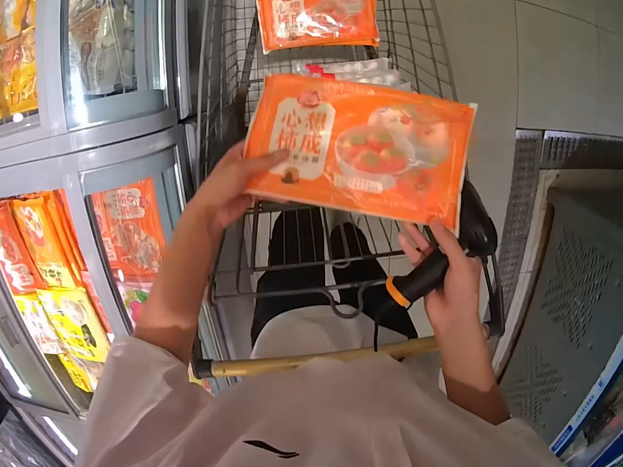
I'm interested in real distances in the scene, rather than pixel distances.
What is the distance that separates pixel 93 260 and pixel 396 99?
0.529 metres

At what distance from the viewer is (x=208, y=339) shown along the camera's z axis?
2.615ft

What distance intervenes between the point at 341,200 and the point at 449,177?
0.422ft

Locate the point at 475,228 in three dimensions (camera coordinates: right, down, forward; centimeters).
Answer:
(18.2, -0.3, 35.0)

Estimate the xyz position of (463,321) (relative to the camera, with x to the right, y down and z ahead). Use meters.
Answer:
(0.168, 0.100, 0.346)

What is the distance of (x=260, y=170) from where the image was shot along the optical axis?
38.7cm

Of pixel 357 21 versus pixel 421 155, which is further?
pixel 357 21

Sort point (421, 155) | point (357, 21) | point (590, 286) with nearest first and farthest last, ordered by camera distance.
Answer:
1. point (421, 155)
2. point (357, 21)
3. point (590, 286)

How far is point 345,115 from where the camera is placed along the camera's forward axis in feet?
1.278

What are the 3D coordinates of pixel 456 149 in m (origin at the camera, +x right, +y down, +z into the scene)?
(0.170, -0.097, 0.368)

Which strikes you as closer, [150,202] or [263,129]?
[263,129]

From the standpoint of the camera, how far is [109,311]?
1.830ft

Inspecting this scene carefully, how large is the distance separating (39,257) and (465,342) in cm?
100.2

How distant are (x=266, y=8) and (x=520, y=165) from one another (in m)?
1.344

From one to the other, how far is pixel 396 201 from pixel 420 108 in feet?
0.401

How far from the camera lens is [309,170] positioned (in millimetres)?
393

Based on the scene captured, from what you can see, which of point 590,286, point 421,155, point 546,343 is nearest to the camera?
point 421,155

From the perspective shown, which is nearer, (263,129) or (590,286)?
(263,129)

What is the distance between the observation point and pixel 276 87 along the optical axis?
405 mm

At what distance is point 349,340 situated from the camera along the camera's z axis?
560 millimetres

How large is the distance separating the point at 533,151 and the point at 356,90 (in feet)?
4.715

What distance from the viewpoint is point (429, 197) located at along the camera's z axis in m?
0.371

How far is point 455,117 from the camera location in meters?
0.373
